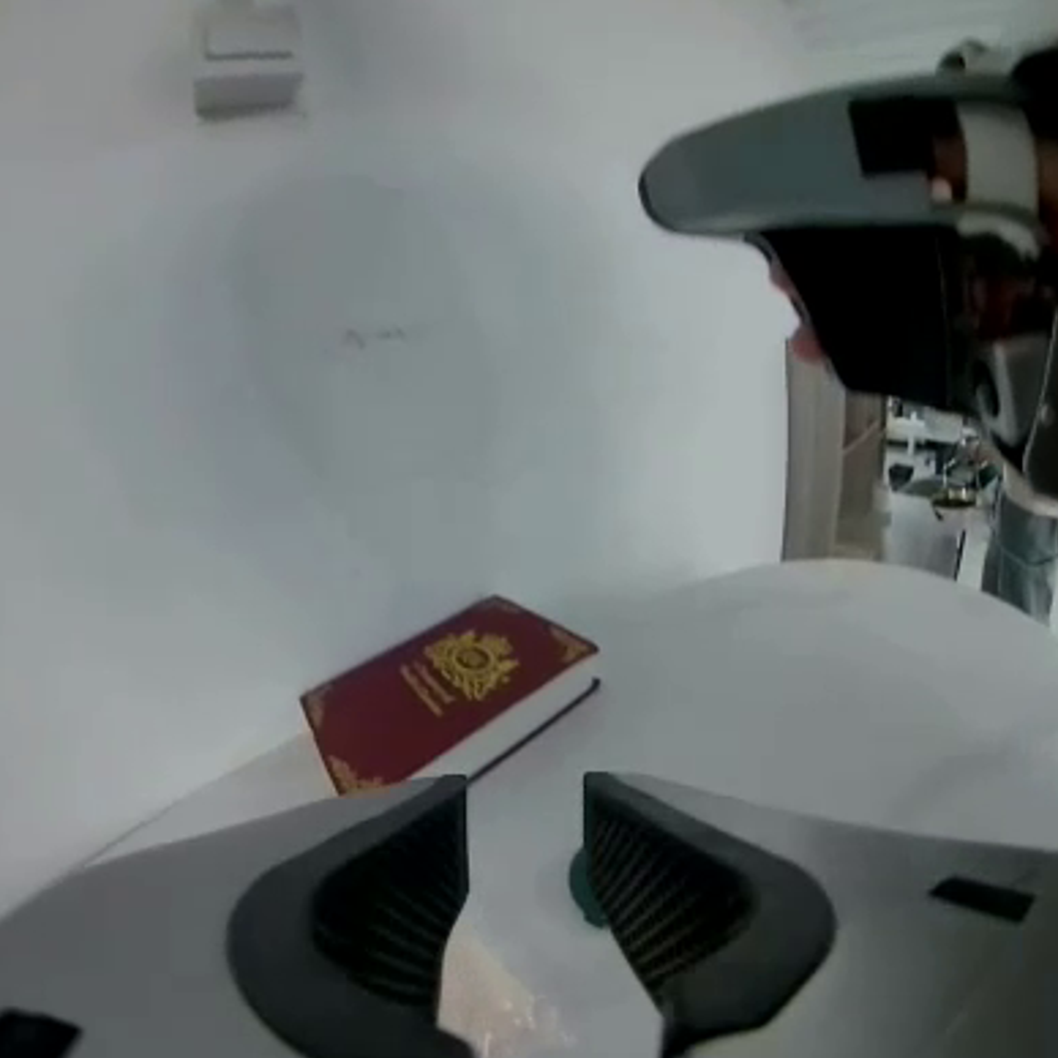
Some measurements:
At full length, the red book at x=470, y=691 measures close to 21.8cm.
